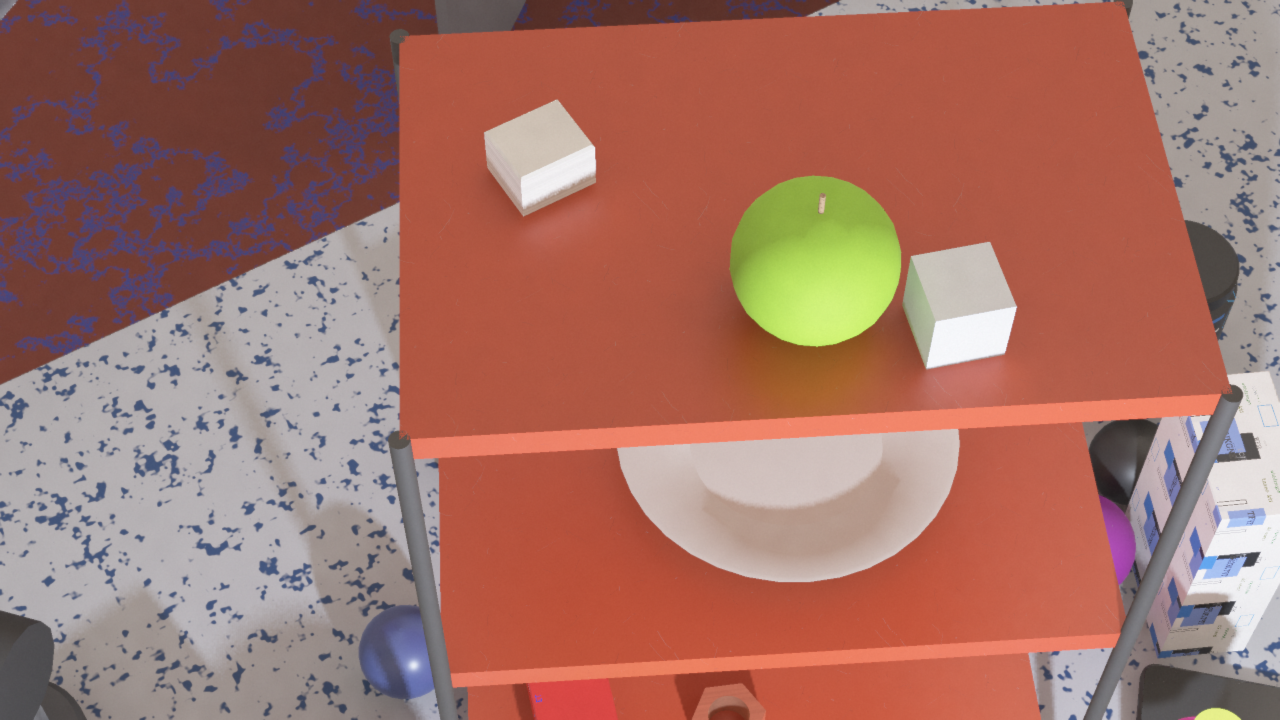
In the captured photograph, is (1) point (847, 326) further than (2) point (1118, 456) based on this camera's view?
No

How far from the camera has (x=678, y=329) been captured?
86.4 cm

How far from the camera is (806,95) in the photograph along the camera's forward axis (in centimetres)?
93.8

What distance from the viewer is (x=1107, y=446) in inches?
51.17

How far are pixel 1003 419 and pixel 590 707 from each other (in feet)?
1.435

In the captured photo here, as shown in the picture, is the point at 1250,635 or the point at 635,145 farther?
the point at 1250,635

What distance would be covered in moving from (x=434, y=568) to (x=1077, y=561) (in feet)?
1.444

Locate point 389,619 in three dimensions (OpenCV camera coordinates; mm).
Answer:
(-150, 155, 1224)

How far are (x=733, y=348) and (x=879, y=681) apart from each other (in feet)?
1.466

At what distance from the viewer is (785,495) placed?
3.487 ft

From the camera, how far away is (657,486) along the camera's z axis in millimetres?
1056

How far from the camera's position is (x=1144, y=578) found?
0.974 meters

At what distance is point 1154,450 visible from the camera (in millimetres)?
1238

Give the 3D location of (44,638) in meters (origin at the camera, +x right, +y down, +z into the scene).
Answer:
(-0.326, 0.153, 1.123)

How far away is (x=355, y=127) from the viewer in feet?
8.165

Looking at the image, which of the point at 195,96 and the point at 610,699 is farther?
the point at 195,96

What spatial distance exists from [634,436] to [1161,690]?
0.544 metres

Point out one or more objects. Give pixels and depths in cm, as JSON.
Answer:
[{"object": "ball", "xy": [396, 653], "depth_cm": 121.2}, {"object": "block", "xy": [540, 157], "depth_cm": 88.3}]
